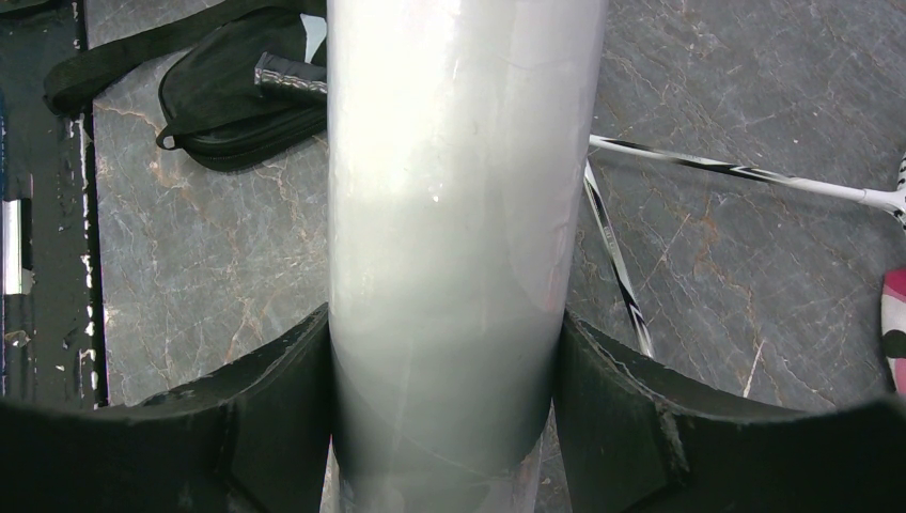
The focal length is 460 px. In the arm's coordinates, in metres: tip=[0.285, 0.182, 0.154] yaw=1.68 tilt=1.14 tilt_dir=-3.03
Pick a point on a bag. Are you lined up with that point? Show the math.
Bag: at (234, 125)
Where the gripper would land, going straight down: (445, 309)
Offset right in the picture ≈ -0.147 m
Offset up in the picture ≈ 0.145 m
Picture right, in the arm's axes = (cos(yaw), sin(yaw)) = (cos(1.68), sin(1.68)) = (-0.109, 0.994)
Picture up, in the arm's axes = (-sin(yaw), cos(yaw)) = (-0.994, -0.109)
Move = offset right × picture right + offset up × picture up = -0.147 × (-0.109, 0.994) + 0.145 × (-0.994, -0.109) = (-0.128, -0.162) m
New position = tip + move = (0.285, 0.182) + (-0.128, -0.162) = (0.157, 0.020) m
Length of the move = √((-0.128)² + (-0.162)²) = 0.206 m
Lined up (within 0.02 m)? 0.206 ≥ 0.02, so no
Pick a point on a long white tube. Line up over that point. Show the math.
Long white tube: at (464, 77)
Where the gripper would land, going straight down: (445, 309)
Offset right in the picture ≈ 0.005 m
Offset up in the picture ≈ 0.033 m
Picture right, in the arm's axes = (cos(yaw), sin(yaw)) = (cos(1.68), sin(1.68)) = (-0.109, 0.994)
Picture up, in the arm's axes = (-sin(yaw), cos(yaw)) = (-0.994, -0.109)
Move = offset right × picture right + offset up × picture up = 0.005 × (-0.109, 0.994) + 0.033 × (-0.994, -0.109) = (-0.033, 0.001) m
New position = tip + move = (0.285, 0.182) + (-0.033, 0.001) = (0.252, 0.183) m
Length of the move = √((-0.033)² + 0.001²) = 0.033 m
Lined up to begin with (within 0.02 m)? 0.033 ≥ 0.02, so no
